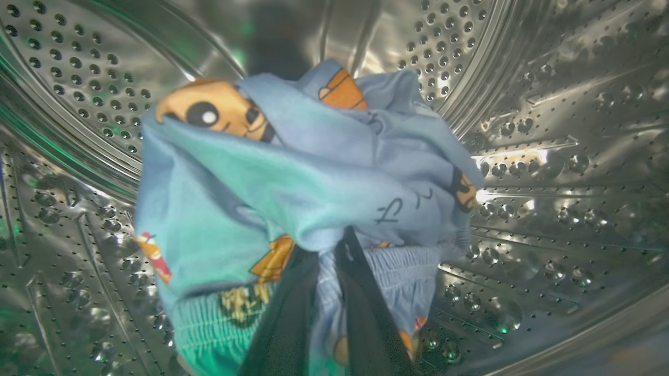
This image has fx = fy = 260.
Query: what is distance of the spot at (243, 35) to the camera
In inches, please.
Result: 9.2
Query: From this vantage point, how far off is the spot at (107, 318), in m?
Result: 0.188
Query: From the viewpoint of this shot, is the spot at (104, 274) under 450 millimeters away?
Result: yes
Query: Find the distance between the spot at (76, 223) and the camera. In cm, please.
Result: 21.7
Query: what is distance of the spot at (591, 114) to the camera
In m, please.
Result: 0.179
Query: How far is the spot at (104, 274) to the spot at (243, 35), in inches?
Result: 9.6
